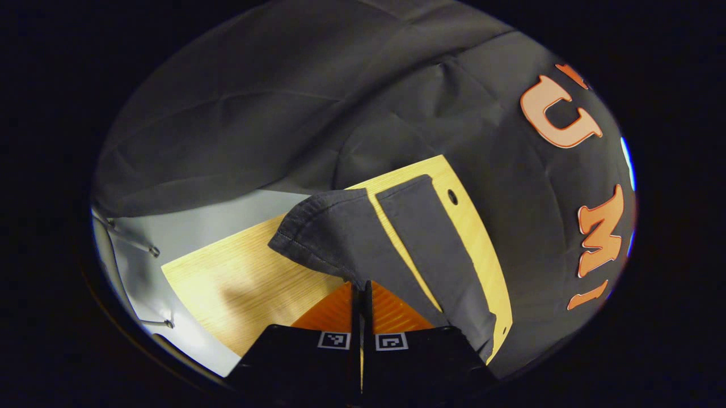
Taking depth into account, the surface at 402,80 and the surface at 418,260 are 64.9 centimeters apart.
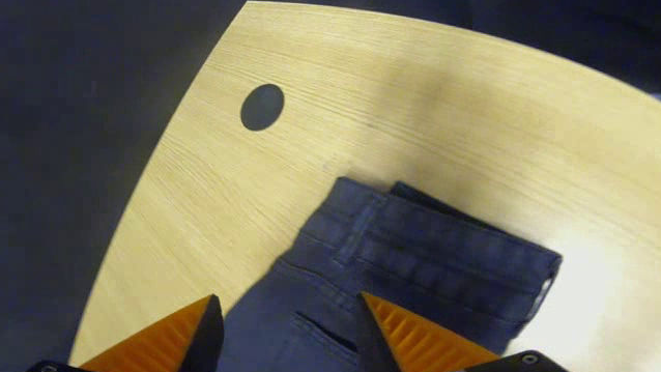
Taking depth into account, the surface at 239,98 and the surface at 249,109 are 2.3 centimeters apart.
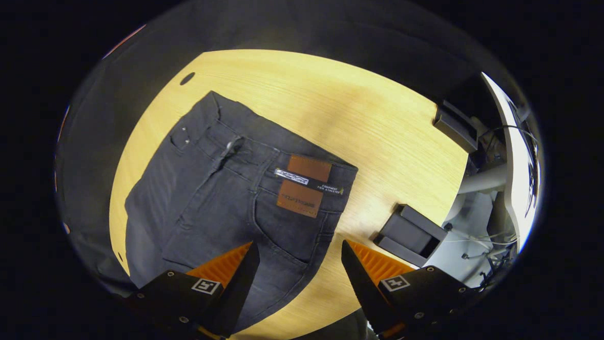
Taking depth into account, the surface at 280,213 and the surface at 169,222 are 20.5 centimeters apart.
